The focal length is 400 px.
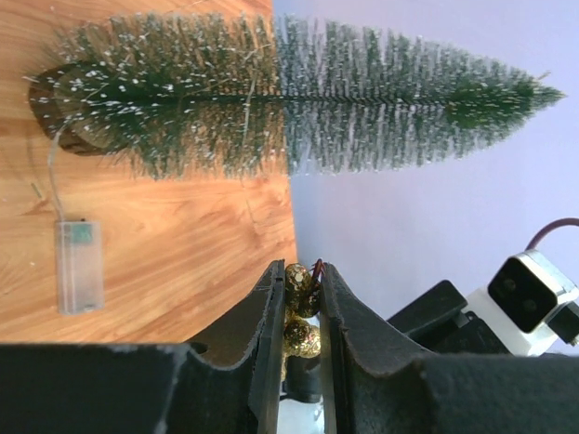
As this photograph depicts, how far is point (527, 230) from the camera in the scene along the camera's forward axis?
69.3 centimetres

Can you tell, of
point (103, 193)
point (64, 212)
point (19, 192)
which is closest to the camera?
point (19, 192)

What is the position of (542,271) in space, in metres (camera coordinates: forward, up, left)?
(0.249, -0.035, -0.162)

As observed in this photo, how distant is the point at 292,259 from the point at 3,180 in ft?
1.761

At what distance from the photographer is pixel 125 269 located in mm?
402

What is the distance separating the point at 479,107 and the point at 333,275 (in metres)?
0.214

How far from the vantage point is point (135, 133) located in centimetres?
28.2

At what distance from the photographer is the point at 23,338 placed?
1.015 ft

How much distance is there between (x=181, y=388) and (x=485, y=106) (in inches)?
11.72

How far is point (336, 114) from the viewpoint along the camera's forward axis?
0.281 metres

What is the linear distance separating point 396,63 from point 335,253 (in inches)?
23.64

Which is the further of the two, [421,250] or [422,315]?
[421,250]

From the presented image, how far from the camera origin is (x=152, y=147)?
11.52 inches

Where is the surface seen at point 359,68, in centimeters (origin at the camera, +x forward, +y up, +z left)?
(27.4, 10.2, -4.8)

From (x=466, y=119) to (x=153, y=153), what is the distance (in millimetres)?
226

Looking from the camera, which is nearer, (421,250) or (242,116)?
(242,116)

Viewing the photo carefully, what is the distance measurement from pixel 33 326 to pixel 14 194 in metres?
0.103

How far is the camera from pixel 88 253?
34.8cm

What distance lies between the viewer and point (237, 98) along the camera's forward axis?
0.255m

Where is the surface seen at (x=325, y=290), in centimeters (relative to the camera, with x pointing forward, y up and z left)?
(11.0, -2.0, -1.0)

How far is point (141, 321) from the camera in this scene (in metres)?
0.419

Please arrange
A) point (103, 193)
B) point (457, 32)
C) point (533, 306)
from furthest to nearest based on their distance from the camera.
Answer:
point (457, 32)
point (103, 193)
point (533, 306)

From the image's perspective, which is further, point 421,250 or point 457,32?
point 421,250
